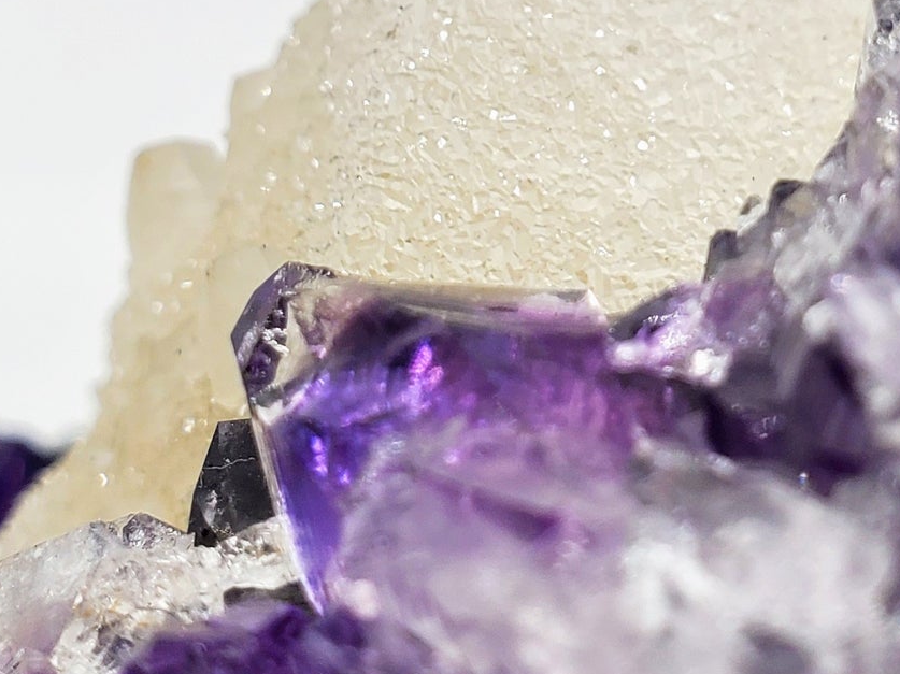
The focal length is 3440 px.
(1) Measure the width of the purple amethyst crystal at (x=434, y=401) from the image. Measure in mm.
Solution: around 12 millimetres
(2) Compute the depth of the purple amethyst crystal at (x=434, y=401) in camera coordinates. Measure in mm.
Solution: around 91 millimetres
